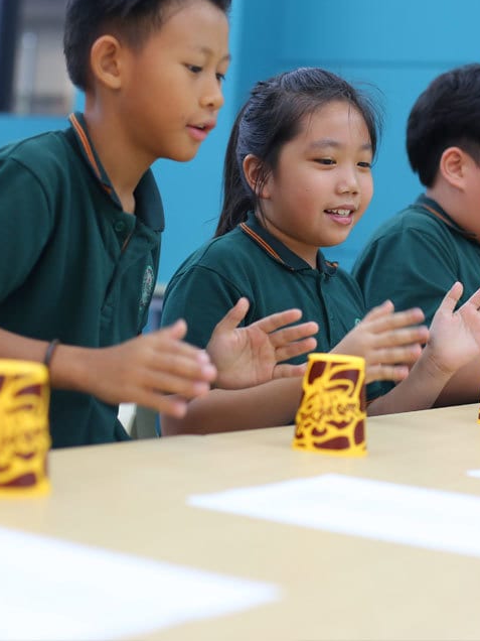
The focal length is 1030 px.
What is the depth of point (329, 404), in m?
1.165
